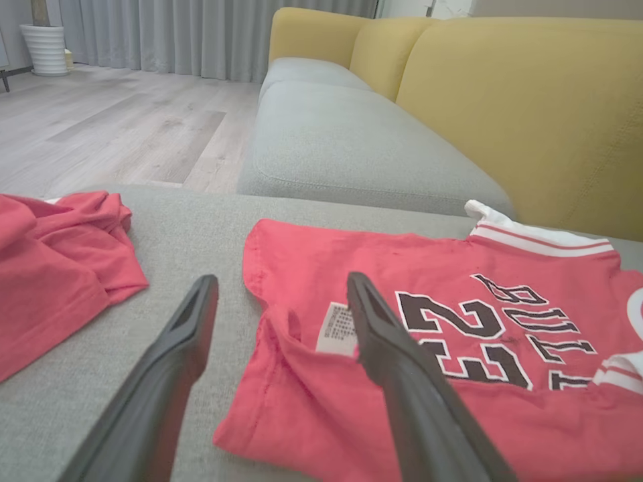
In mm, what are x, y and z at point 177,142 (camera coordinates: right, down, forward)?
(-750, -517, 1640)

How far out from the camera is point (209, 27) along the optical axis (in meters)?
3.171

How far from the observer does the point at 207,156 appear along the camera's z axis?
1.539 meters

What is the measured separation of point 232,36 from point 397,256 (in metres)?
3.710

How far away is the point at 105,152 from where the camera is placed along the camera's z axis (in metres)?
1.383

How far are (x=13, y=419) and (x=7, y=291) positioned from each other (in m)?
0.076

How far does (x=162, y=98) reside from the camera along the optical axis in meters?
2.366

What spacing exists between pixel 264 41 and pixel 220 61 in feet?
1.606

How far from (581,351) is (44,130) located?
2111mm

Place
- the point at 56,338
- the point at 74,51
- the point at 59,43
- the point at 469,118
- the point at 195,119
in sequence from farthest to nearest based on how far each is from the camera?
1. the point at 74,51
2. the point at 59,43
3. the point at 195,119
4. the point at 469,118
5. the point at 56,338

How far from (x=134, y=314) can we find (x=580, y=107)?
804mm

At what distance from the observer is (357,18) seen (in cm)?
257.9

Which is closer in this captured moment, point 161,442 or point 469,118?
point 161,442

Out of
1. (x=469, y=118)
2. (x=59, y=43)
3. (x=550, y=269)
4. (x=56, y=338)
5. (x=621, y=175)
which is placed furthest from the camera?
(x=59, y=43)

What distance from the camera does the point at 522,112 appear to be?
79.0 centimetres

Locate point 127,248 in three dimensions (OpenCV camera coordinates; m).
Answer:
(-0.169, 0.006, 0.267)

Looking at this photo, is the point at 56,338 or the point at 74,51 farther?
the point at 74,51

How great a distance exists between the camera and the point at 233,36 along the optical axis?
326.1 centimetres

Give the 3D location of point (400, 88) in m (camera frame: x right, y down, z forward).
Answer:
(0.350, -0.685, 1.539)

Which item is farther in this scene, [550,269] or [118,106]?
[118,106]

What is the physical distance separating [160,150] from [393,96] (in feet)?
3.752

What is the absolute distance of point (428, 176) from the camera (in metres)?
0.689

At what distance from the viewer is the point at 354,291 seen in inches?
3.98
